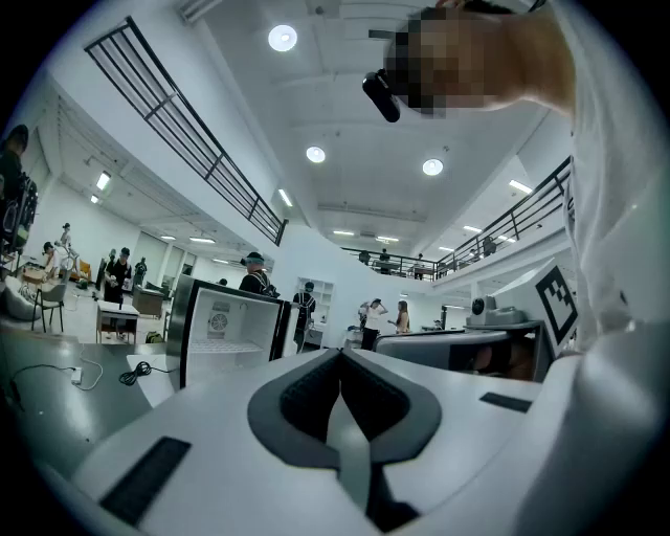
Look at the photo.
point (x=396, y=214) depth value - 18.1 feet
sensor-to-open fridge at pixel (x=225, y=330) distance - 2.2 feet
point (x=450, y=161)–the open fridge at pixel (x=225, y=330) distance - 17.4 feet
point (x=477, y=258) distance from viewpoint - 11.1 feet
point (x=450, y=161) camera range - 10.3 feet
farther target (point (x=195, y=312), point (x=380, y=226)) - Point (x=380, y=226)
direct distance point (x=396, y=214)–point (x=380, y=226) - 3.0 feet
